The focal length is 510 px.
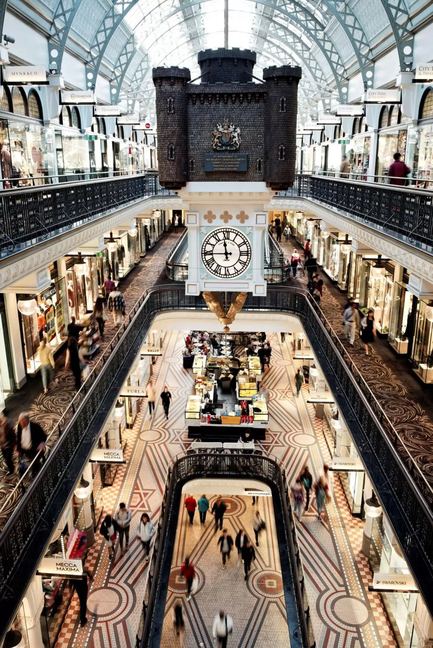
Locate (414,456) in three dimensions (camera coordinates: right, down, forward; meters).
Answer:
(3.27, 2.18, 8.41)

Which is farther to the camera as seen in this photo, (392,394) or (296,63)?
(296,63)

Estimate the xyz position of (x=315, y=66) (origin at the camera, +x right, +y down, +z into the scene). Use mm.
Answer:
(6983, -18202, 35969)

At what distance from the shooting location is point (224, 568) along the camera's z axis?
13.2 meters

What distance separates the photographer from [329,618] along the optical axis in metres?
11.0

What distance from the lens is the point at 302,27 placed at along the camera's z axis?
26.5 metres

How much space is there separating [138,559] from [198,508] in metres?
2.72

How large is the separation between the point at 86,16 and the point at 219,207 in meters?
13.7

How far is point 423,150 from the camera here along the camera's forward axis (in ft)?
49.7

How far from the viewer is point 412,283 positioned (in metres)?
9.99

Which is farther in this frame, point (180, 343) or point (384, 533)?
point (180, 343)

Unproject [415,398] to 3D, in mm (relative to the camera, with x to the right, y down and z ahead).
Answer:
(4260, 1586, 10883)

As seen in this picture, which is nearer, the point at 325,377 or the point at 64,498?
the point at 64,498

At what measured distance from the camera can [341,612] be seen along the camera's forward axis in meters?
11.2

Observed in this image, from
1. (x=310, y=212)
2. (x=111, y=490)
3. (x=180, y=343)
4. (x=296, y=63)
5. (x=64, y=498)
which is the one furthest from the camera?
(x=296, y=63)

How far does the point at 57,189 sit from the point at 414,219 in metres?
6.93

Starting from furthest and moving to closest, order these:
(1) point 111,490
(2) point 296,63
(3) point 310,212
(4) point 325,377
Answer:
(2) point 296,63 → (3) point 310,212 → (1) point 111,490 → (4) point 325,377

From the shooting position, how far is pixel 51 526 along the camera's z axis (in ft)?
22.5

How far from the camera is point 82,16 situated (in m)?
20.2

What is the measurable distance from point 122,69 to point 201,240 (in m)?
18.9

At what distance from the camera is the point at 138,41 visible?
30984 mm

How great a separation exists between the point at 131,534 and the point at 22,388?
17.1 feet

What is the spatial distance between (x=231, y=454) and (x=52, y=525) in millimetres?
9414
